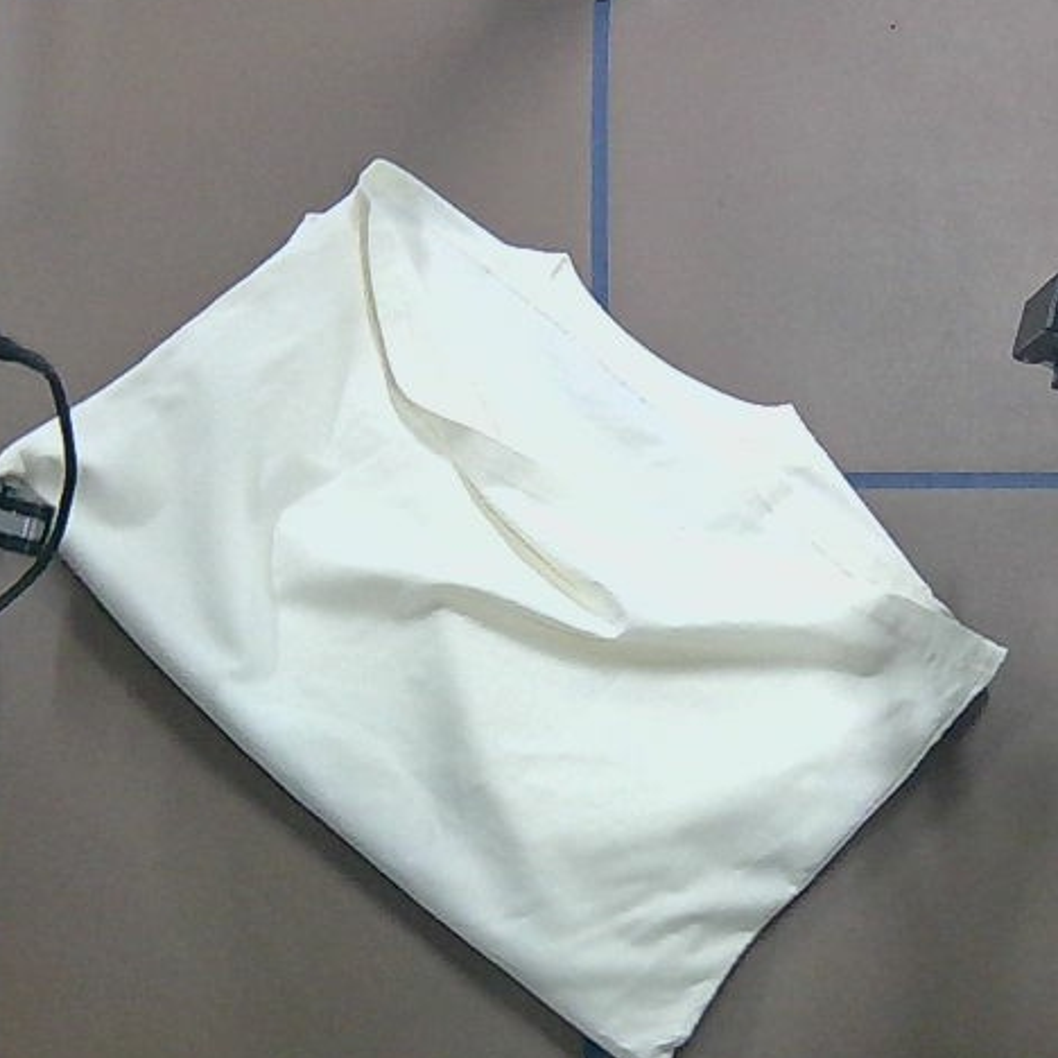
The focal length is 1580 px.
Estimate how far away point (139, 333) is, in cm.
93.1
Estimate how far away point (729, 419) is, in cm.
90.0
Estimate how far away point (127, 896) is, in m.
0.815
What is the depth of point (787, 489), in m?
0.890
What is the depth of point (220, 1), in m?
1.022
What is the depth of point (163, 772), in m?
0.834
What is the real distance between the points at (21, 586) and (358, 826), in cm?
23.7
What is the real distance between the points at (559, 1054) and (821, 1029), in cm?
13.2
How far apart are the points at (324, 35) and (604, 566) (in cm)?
42.4
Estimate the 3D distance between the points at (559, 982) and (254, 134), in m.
0.562
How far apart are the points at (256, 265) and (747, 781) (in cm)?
43.0
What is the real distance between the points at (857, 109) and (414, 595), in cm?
42.7
